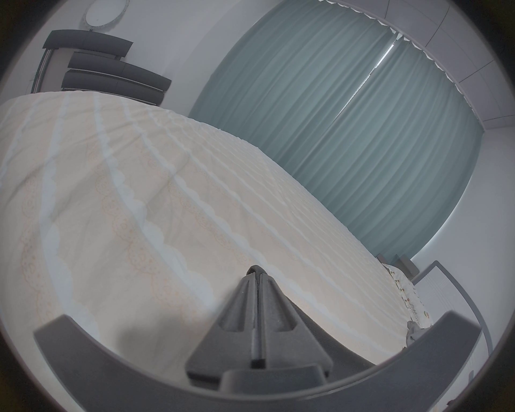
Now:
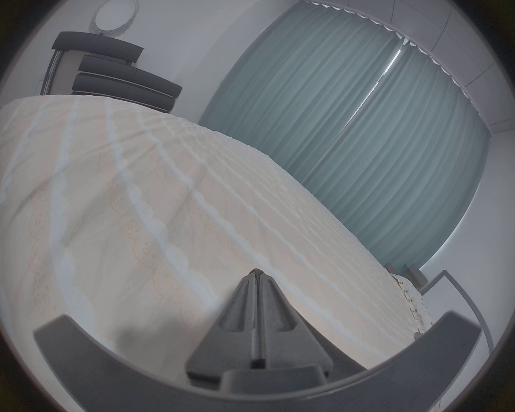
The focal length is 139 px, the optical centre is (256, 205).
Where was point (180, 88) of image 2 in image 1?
[170, 81]
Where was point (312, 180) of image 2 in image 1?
[303, 172]
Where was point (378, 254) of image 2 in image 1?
[370, 244]
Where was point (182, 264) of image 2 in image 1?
[158, 240]
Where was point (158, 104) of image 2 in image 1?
[147, 98]
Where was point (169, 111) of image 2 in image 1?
[158, 104]
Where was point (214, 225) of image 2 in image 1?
[193, 207]
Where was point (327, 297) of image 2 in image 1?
[310, 280]
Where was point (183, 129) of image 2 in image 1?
[170, 120]
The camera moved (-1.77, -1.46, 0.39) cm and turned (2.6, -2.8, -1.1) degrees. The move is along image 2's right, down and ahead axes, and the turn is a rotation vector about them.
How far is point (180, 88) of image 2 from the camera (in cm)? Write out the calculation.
Same point in image 1: (170, 81)
Lens distortion: too large to triangulate
Depth by eye ≈ 123.1 cm
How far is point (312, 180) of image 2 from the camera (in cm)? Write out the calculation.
Same point in image 1: (303, 172)
Lens distortion: small
Corrected for the turn = (303, 172) rotated by (-2.6, 2.8, 1.1) degrees = (311, 179)
Disparity in x = 311 - 312 = -1 px, too small to triangulate
Depth by eye ≈ 126.2 cm
